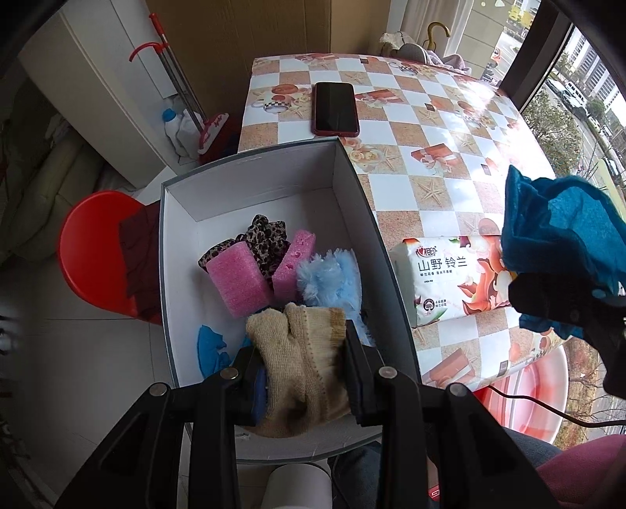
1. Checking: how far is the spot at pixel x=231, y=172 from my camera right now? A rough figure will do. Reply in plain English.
That's 25cm.
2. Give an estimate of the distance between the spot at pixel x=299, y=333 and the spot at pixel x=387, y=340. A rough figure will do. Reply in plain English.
That's roughly 17cm.
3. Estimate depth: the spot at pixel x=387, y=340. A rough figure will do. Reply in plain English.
Somewhere near 23cm.
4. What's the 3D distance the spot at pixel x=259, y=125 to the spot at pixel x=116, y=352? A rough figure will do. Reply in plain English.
Roughly 110cm.
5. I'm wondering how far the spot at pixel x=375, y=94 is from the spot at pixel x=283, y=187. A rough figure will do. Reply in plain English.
~32cm
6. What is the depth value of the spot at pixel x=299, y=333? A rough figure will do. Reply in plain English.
Looks like 10cm.
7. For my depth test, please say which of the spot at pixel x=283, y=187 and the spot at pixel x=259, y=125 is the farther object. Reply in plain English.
The spot at pixel x=259, y=125 is more distant.
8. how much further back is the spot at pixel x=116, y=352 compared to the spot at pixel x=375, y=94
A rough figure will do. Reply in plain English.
About 41cm.
